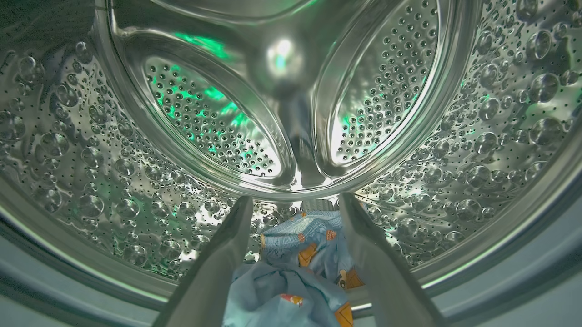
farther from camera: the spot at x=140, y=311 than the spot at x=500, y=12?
No
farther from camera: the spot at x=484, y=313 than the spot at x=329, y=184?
No
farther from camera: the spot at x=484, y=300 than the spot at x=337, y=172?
No
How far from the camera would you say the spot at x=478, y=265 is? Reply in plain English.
The spot at x=478, y=265 is at a depth of 115 mm.
